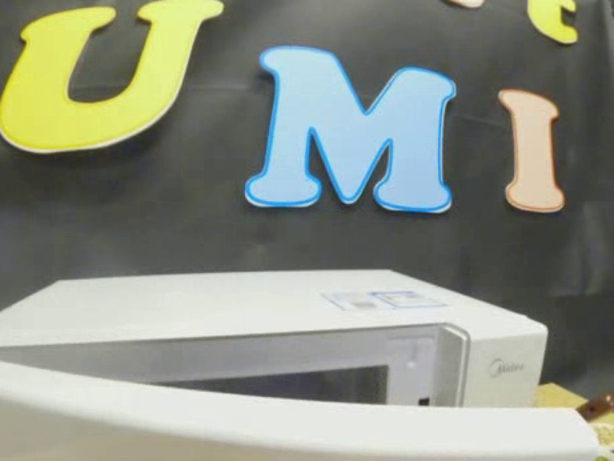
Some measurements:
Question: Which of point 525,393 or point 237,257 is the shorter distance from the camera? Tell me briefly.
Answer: Point 525,393.

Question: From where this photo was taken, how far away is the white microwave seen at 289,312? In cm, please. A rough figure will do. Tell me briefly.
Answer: The depth is 30 cm.

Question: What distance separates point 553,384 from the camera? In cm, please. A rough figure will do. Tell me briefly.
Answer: Approximately 72 cm.

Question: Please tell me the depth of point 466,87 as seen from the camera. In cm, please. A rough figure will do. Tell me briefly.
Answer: Somewhere near 78 cm.

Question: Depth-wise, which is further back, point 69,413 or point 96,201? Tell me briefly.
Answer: Point 96,201 is further away.

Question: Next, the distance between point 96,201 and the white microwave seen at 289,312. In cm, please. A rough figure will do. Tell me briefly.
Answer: My estimate is 42 cm.

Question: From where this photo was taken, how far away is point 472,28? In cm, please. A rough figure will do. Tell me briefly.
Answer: 80 cm, roughly.

